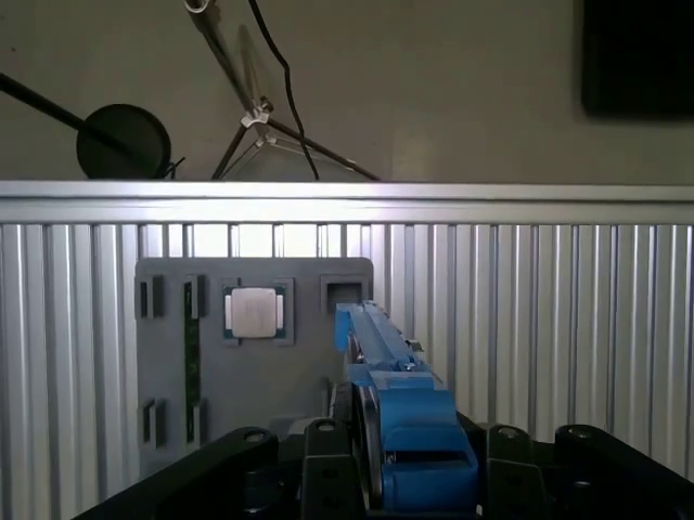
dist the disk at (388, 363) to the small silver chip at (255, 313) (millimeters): 231
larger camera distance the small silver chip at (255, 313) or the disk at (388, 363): small silver chip
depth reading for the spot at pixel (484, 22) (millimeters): 1237
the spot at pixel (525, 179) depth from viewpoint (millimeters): 1245
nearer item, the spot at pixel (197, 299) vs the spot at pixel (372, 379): spot at pixel (372, 379)
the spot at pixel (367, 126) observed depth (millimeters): 1202
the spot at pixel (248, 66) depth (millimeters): 1169
